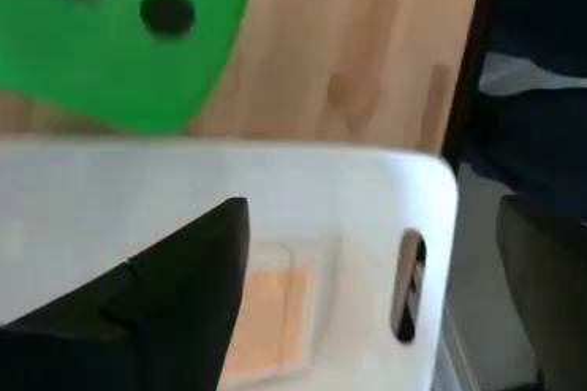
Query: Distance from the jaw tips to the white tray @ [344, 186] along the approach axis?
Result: About 0.139 meters.
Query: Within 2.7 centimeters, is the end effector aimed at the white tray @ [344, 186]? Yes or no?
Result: No.
